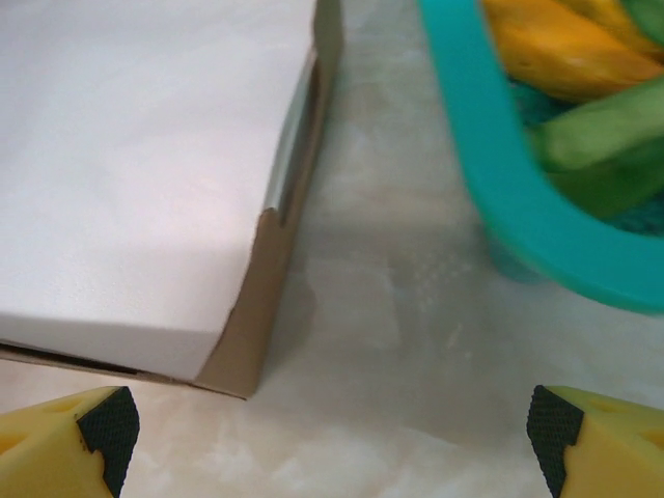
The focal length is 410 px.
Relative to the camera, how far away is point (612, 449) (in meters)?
0.067

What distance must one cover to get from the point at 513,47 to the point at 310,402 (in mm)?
181

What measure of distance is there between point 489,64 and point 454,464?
0.442 ft

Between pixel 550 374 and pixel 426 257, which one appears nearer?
pixel 550 374

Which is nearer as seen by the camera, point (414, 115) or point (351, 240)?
point (351, 240)

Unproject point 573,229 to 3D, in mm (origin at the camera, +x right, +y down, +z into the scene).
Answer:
(42, -4, 71)

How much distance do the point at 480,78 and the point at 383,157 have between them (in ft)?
0.397

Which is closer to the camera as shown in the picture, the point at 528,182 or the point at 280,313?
the point at 528,182

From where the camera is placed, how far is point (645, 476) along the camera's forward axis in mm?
61

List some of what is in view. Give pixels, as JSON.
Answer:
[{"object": "box", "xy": [135, 156]}]

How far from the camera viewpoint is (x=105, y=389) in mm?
87

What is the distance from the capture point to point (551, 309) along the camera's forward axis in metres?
0.168

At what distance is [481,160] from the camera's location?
7.7 cm

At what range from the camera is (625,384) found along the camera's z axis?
15.4 centimetres

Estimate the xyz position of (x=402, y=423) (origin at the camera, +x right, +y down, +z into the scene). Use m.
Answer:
(0.027, 0.066, 0.157)

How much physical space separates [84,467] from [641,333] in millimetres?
190

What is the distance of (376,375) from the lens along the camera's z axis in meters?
0.165

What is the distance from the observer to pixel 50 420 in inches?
2.89
